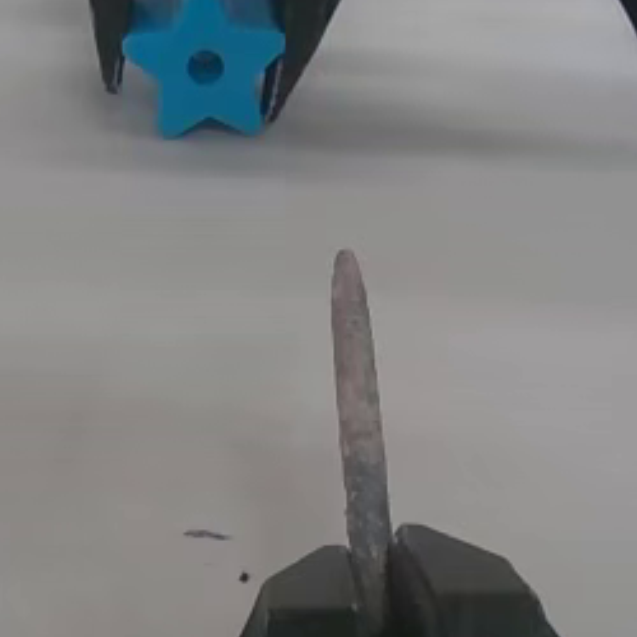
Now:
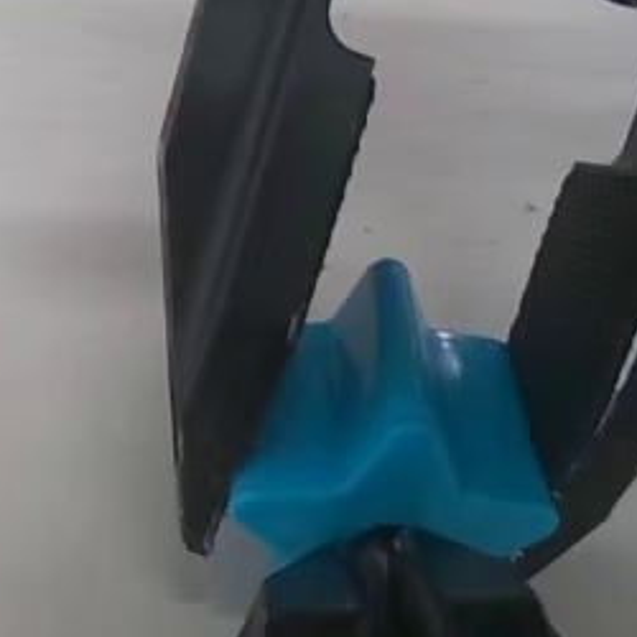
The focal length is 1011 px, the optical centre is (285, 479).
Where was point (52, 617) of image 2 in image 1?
[87, 362]
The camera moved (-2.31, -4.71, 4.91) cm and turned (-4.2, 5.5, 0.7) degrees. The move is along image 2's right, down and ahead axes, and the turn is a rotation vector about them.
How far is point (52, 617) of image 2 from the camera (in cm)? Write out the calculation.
Same point in image 1: (87, 362)
Lens distortion: small
With the camera's turn undone = (87, 362) rotated by (4.2, -5.5, -0.7) degrees = (-21, 285)
Shift in y = 285 - 617 = -332 px
Pixels from centre = 285 - 479 = -194 px
Depth = (focal length · move down - pixels from centre · move ahead) / shift = (1011 · (-4.71) - (-194) · 4.91) / (-332) = (-4761.81 - (-952.54)) / (-332) = -3809.27 / (-332) = 11.5 cm
